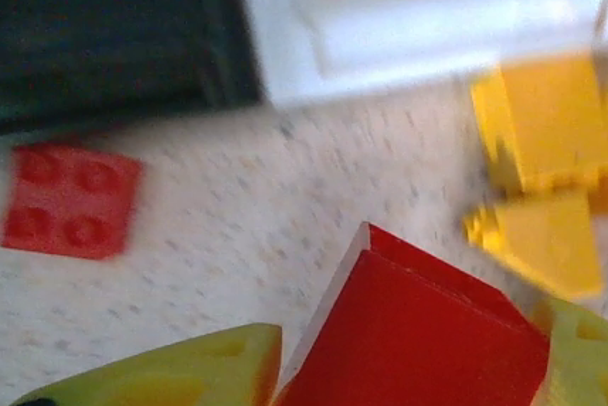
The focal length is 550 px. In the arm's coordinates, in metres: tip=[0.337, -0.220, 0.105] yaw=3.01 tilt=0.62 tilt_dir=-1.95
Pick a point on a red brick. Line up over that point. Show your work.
Red brick: at (407, 361)
Going straight down, the gripper lands at: (392, 342)
Gap right in the image ≈ -0.001 m
Gap up in the image ≈ 0.003 m
Image right, in the arm's axes = (cos(yaw), sin(yaw)) = (cos(3.01), sin(3.01)) = (-0.991, 0.131)
Image up, in the arm's axes = (-sin(yaw), cos(yaw)) = (-0.131, -0.991)
Move = gap right × image right + gap up × image up = -0.001 × (-0.991, 0.131) + 0.003 × (-0.131, -0.991) = (0.001, -0.003) m
Goal = tip + move = (0.337, -0.220) + (0.001, -0.003) = (0.338, -0.223) m
Length of the move = √(0.001² + (-0.003)²) = 0.003 m
Lined up already (within 0.02 m)? 0.003 < 0.02, so yes
